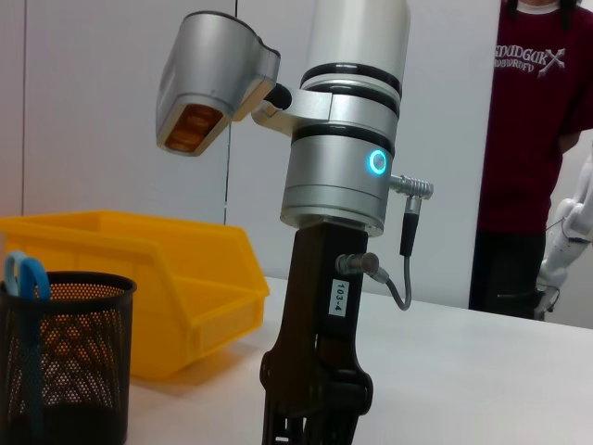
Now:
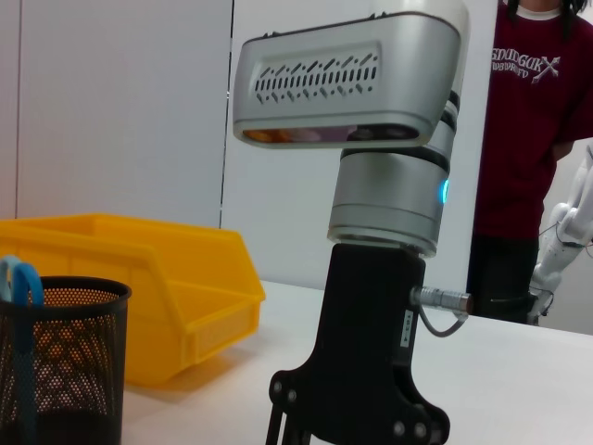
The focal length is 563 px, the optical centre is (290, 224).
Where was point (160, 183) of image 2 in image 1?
[165, 179]
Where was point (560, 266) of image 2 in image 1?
[565, 262]
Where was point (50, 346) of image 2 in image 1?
[58, 342]
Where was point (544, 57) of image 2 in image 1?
[548, 50]
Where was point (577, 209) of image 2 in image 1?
[583, 205]
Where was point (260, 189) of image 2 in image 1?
[265, 186]
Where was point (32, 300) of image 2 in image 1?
[39, 295]
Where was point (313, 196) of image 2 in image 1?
hidden
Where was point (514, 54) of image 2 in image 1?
[517, 49]
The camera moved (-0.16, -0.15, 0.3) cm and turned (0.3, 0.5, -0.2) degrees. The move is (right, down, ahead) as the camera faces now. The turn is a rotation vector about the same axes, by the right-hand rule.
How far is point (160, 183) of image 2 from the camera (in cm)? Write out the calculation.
Same point in image 1: (165, 179)
Lens distortion: small
Without the rotation = (165, 179) rotated by (-0.3, -0.5, 0.2) degrees = (160, 181)
Parallax in y = 181 - 183 = -2 px, too small to triangulate
Depth by eye: about 79.6 cm
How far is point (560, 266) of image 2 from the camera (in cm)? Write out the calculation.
Same point in image 1: (565, 262)
Lens distortion: small
Without the rotation = (565, 262) rotated by (-0.3, -0.5, 0.2) degrees = (559, 266)
Parallax in x = 559 - 560 = -1 px, too small to triangulate
Depth by eye: about 184.1 cm
